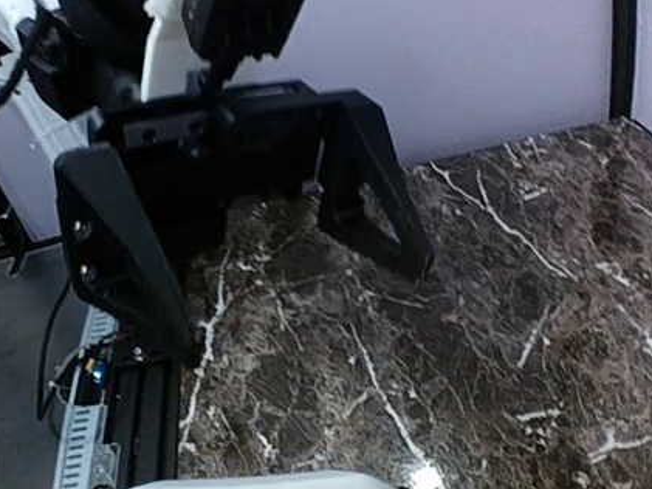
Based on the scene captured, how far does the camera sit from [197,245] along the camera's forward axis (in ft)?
0.74

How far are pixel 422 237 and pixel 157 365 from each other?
0.41 m

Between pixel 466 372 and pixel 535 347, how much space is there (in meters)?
0.07

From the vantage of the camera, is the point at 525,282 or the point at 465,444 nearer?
the point at 465,444

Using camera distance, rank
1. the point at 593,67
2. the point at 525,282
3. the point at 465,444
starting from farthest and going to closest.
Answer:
the point at 593,67 → the point at 525,282 → the point at 465,444

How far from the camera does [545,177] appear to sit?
670mm

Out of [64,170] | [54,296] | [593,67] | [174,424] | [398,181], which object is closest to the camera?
[64,170]

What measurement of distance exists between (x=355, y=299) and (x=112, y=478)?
30.4 cm

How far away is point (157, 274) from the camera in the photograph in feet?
0.50

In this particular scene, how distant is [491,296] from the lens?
0.53 metres

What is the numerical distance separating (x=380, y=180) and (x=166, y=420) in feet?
1.23

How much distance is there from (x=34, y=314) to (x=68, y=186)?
57.1 centimetres

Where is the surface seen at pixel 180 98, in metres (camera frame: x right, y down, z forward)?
(-0.057, -0.058, 0.199)

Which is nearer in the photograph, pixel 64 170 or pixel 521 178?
pixel 64 170

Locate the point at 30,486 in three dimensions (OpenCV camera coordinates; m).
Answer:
(-0.281, 0.240, 0.422)

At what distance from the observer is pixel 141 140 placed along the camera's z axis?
0.19m

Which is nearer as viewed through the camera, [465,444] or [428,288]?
[465,444]

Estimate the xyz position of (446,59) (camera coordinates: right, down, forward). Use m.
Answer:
(0.174, -0.256, 0.702)

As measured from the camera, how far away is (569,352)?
0.46 m

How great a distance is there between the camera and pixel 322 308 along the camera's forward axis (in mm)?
559

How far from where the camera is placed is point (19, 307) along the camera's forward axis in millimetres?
644

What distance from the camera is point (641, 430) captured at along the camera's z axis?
379 millimetres

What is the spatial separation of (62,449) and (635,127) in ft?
2.89
